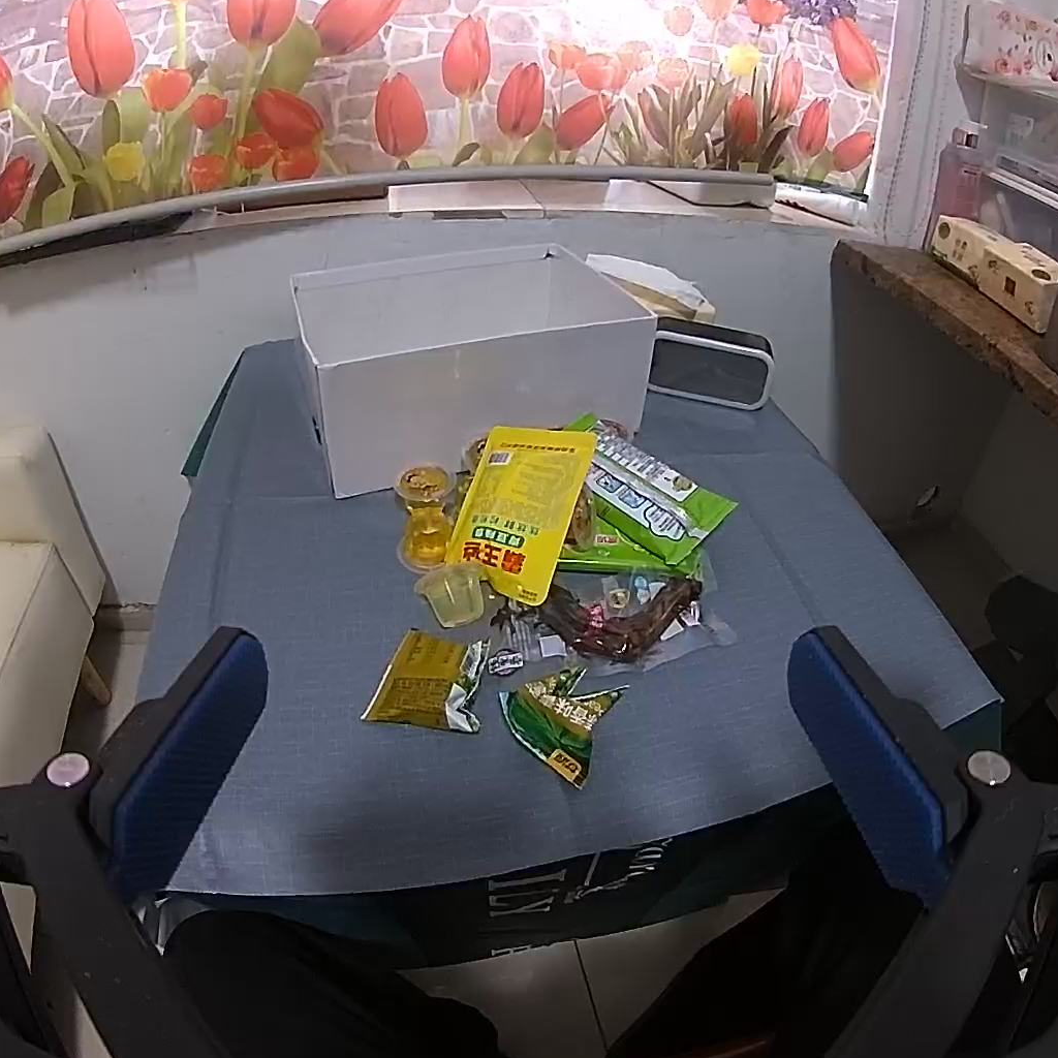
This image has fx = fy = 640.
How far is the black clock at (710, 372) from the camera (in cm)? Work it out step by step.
Physical span ≈ 7.9 cm
Endpoints: (705, 401), (720, 326)
Span in the image = √((720 − 705)² + (401 − 326)²) = 76 px
Distance = focal length × physical span ÷ span in the image = 640 × 7.9 ÷ 76 = 66.5 cm
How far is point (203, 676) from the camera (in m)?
0.087
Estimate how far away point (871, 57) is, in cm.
74.2
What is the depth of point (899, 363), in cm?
104.1
